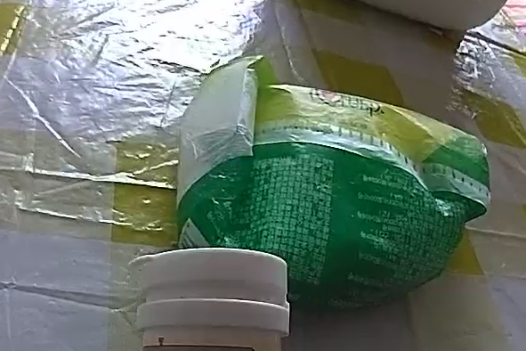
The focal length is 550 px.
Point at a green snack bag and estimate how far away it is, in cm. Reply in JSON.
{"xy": [363, 193], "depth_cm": 18.0}
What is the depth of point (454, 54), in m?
0.39
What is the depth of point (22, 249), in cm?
18.5
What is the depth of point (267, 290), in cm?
10.7
